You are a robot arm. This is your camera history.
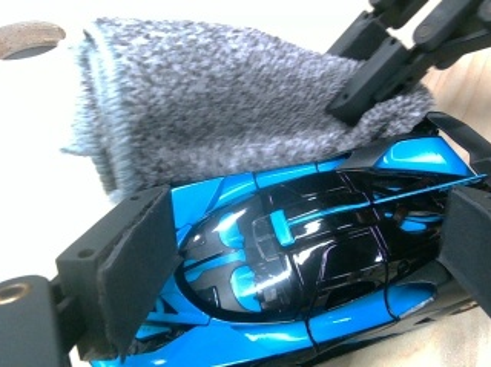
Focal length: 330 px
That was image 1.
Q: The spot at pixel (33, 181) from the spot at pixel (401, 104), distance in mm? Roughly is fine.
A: The distance is about 160 millimetres.
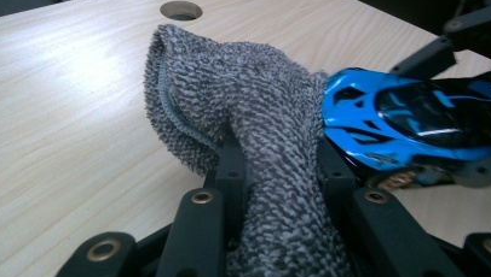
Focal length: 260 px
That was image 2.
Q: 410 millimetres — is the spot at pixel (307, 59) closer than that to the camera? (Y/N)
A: Y
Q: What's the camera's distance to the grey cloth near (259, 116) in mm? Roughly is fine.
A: I'd estimate 86 millimetres.
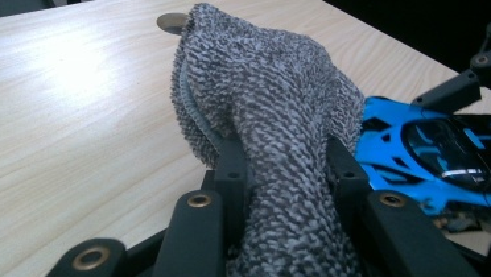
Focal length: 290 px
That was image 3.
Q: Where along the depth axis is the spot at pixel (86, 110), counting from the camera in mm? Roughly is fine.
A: It's roughly 219 millimetres from the lens.
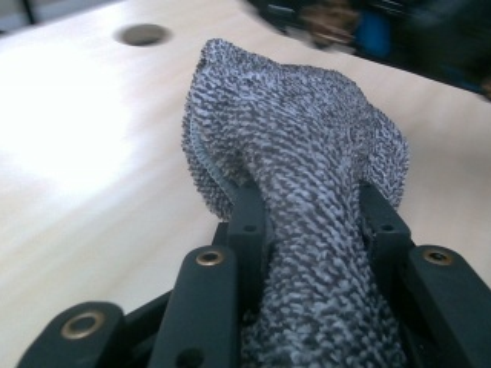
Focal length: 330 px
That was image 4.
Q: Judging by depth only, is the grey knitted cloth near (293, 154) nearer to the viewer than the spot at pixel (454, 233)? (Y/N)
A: Y
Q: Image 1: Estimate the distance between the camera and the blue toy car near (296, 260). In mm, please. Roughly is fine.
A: Depth: 96 millimetres.
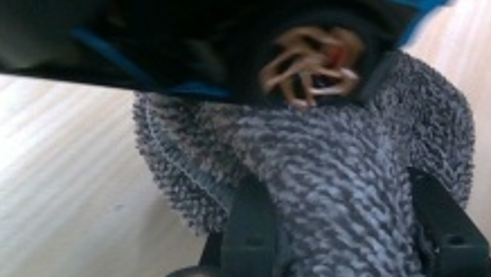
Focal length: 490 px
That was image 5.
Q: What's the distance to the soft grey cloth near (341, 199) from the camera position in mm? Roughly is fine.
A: Estimated at 68 millimetres.
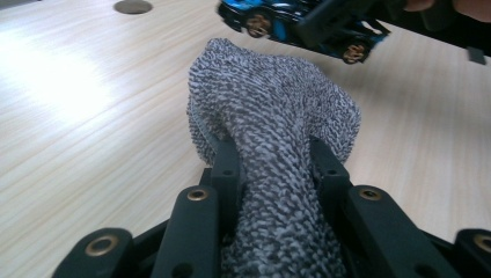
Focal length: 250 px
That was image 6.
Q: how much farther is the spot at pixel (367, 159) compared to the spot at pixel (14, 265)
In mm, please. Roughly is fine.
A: 79 millimetres farther.
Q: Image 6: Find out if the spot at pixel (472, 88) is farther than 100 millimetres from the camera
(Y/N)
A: Y
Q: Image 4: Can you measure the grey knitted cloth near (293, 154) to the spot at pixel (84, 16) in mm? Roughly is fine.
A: Best guess: 375 millimetres.
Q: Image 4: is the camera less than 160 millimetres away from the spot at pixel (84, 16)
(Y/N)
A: N
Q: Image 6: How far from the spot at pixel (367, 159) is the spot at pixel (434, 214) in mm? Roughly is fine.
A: They're about 59 millimetres apart.
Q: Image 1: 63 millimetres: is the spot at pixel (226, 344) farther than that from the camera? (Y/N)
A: Y
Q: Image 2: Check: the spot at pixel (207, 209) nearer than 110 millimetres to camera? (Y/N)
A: Y
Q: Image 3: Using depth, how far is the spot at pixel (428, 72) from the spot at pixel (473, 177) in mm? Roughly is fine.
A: About 299 millimetres apart.
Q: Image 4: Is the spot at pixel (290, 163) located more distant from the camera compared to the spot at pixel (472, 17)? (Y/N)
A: N
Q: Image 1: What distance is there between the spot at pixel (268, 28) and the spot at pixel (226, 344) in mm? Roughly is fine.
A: It's about 217 millimetres.
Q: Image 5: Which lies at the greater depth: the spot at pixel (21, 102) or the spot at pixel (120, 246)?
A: Looks like the spot at pixel (21, 102).
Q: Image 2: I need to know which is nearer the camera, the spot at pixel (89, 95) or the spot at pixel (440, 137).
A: I'd say the spot at pixel (440, 137).
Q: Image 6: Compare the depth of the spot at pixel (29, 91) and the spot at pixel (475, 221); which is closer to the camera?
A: The spot at pixel (475, 221) is closer.
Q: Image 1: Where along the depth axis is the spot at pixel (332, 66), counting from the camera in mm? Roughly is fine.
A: Estimated at 133 millimetres.
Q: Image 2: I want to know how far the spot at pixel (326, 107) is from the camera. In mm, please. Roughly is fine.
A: Close to 122 millimetres.
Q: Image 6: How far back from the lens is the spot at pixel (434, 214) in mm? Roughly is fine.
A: 182 millimetres.
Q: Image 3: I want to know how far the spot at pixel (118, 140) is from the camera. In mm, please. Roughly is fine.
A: 206 millimetres or so.
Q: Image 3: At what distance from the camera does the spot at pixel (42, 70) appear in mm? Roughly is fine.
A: Roughly 237 millimetres.
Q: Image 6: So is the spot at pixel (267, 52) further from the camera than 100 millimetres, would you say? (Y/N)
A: Y
